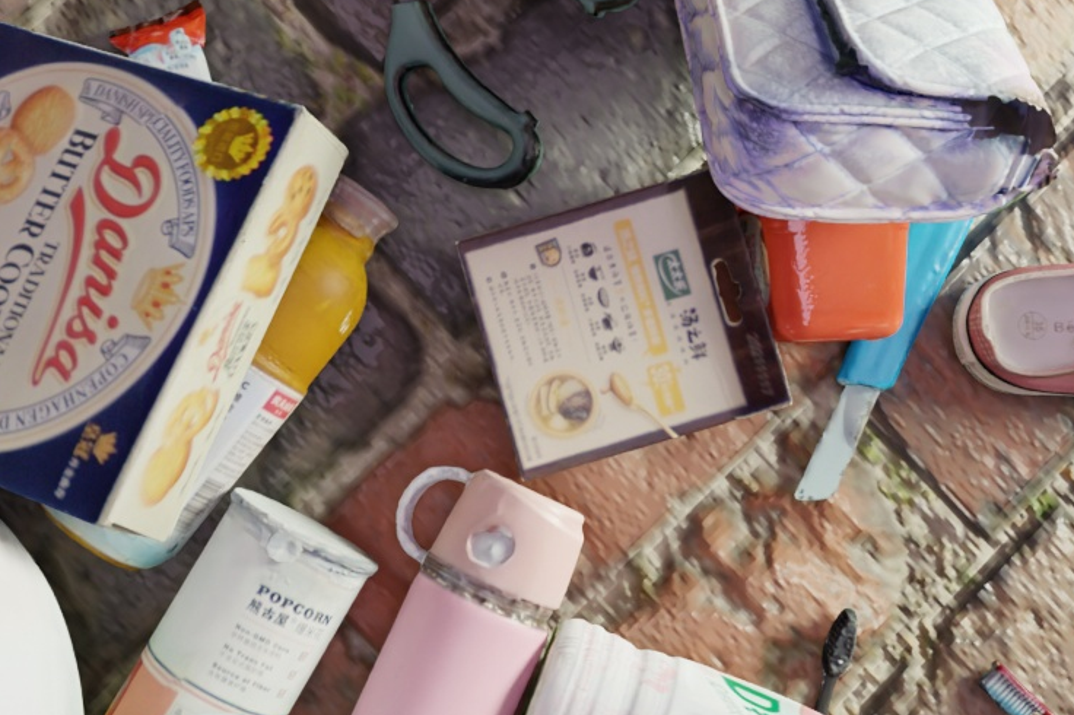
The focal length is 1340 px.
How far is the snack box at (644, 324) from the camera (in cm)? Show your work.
Edges: (489, 360), (760, 283)
Physical span ≈ 12.8 cm
Span in the image = √((760 − 489)² + (360 − 283)²) = 282 px
Distance from the camera = focal length × physical span / span in the image = 1340 × 12.8 / 282 = 60.8 cm
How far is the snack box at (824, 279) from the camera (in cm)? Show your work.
Edges: (766, 279), (906, 279)
Physical span ≈ 6.4 cm
Span in the image = 906 − 766 = 140 px
Distance from the camera = focal length × physical span / span in the image = 1340 × 6.4 / 140 = 61.3 cm
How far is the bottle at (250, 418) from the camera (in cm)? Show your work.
Edges: (393, 214), (93, 553)
Physical span ≈ 19.8 cm
Span in the image = √((393 − 93)² + (553 − 214)²) = 453 px
Distance from the camera = focal length × physical span / span in the image = 1340 × 19.8 / 453 = 58.6 cm
